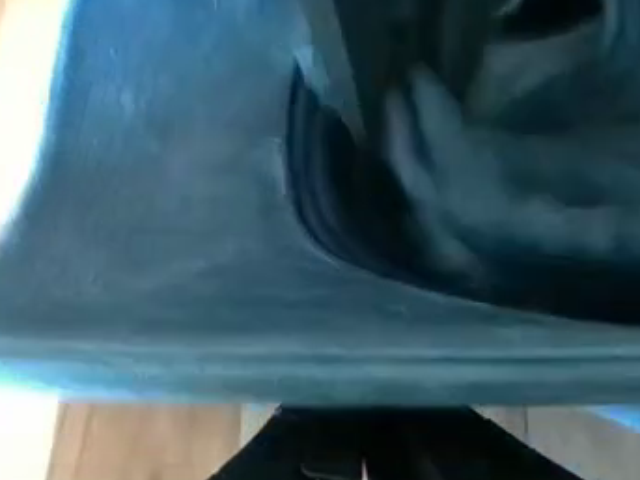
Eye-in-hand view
What is the depth value of point 4,404 (meters)? Digits only.
Answer:
0.148
Which object lies further away from the lens, point 333,467 or point 344,28?
Answer:
point 344,28
Less than 0.05 m from the camera: is that where point 402,380 is? Reply YES or NO.
Answer:
NO
How far back from the lens is point 605,421 (meters)? Digits only.
Answer:
0.133
